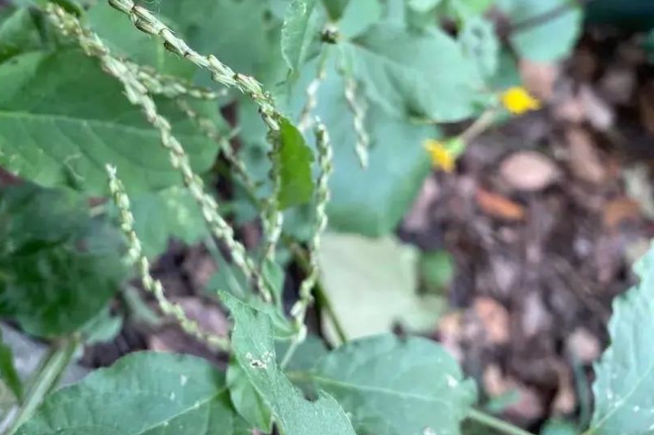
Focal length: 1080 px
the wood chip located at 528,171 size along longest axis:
28 millimeters
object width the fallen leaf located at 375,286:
50 millimeters
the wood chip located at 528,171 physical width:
19 millimeters
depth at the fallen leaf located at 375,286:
454 millimeters
